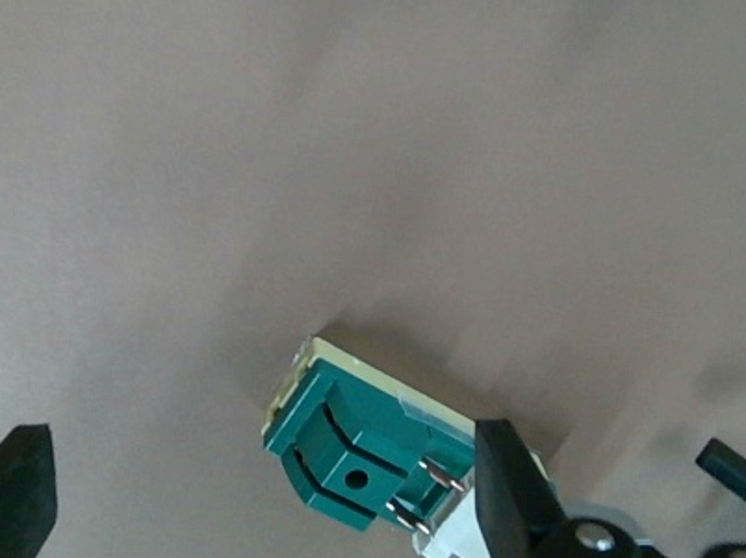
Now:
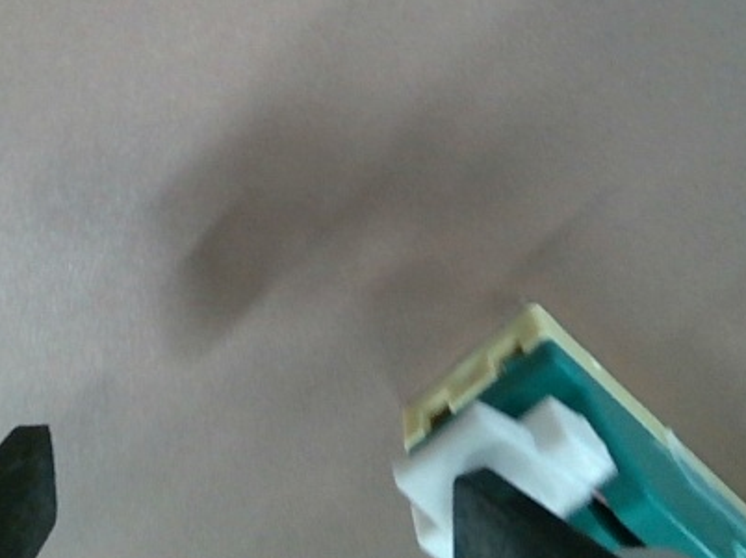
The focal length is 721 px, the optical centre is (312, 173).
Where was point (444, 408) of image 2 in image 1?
[277, 406]
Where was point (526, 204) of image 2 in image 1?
[294, 286]
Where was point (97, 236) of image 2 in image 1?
[61, 357]
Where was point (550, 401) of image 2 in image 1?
[313, 394]
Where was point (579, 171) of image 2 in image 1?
[317, 263]
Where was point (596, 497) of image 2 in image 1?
[343, 436]
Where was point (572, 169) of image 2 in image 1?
[313, 263]
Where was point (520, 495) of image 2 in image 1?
on the gripper
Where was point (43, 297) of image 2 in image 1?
[37, 399]
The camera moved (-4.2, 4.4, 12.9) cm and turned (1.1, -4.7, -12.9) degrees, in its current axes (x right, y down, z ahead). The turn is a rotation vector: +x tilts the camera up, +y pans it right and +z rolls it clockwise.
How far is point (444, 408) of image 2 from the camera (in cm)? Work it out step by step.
Match in image 1: (277, 406)
Lens distortion: small
Corrected for the turn = (277, 406) rotated by (-1.1, 4.7, 12.9) degrees = (283, 413)
Disparity in x = 283 - 444 = -161 px
Pixels from centre = 283 - 312 = -29 px
Depth = (focal length * move right - pixels from centre * move ahead) / disparity = (721 * (-4.2) - (-29) * 12.9) / (-161) = (-3028.2 - (-374.1)) / (-161) = -2654.1 / (-161) = 16.5 cm
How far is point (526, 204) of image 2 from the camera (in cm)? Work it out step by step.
Match in image 1: (294, 286)
Lens distortion: small
Corrected for the turn = (294, 286) rotated by (-1.1, 4.7, 12.9) degrees = (326, 300)
Disparity in x = 326 - 526 = -200 px
Pixels from centre = 326 - 312 = 14 px
Depth = (focal length * move right - pixels from centre * move ahead) / disparity = (721 * (-4.2) - 14 * 12.9) / (-200) = (-3028.2 - 180.6) / (-200) = -3208.8 / (-200) = 16.0 cm
